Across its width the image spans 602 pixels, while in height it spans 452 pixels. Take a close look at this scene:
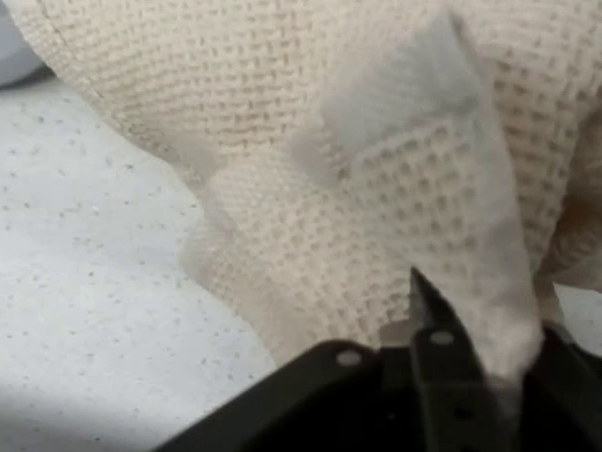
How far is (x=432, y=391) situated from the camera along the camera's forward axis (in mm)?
99

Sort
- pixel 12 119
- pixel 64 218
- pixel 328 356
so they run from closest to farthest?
pixel 328 356, pixel 12 119, pixel 64 218

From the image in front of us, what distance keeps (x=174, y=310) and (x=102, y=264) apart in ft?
0.13

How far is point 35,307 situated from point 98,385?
57 mm

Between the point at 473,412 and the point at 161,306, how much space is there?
25.1 cm

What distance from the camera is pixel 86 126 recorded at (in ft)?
0.91

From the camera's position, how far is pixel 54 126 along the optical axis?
0.28 metres

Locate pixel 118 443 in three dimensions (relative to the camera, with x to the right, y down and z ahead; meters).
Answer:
(-0.104, 0.124, 0.385)

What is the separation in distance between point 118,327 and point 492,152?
0.835 ft

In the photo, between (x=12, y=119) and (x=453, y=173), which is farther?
(x=12, y=119)

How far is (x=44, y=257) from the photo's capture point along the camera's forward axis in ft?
1.04

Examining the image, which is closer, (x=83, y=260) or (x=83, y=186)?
(x=83, y=186)

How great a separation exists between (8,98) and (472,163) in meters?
0.21

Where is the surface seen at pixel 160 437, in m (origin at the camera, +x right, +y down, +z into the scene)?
(-0.079, 0.119, 0.379)

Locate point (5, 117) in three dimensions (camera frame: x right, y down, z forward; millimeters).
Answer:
(-120, -44, 279)

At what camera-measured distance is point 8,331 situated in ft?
1.13

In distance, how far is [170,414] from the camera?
369 millimetres

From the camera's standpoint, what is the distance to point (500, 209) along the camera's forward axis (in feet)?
0.41

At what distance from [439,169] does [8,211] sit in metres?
0.23

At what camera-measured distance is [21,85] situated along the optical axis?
0.887 feet

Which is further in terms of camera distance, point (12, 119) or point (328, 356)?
point (12, 119)

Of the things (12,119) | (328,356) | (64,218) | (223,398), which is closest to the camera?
(328,356)

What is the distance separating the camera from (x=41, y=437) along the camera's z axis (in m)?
0.39
